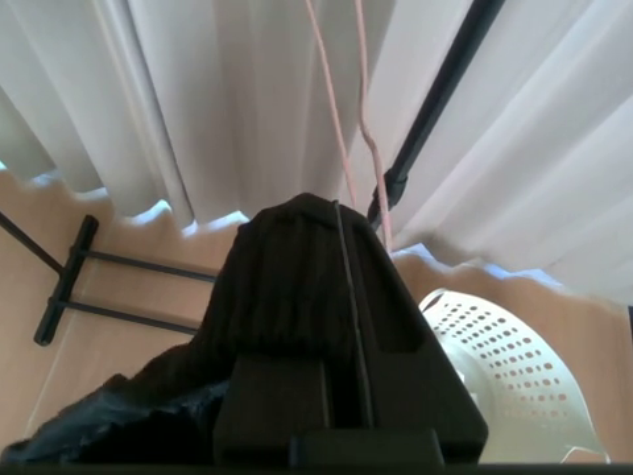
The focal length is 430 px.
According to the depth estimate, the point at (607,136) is 766 mm from the camera.
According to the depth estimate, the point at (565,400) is 1015 mm from the camera.
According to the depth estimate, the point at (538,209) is 1015 mm from the camera.
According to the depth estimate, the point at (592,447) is 902 mm from the camera.
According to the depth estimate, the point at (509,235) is 1156 mm from the camera.
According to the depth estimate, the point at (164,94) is 832 mm from the camera.
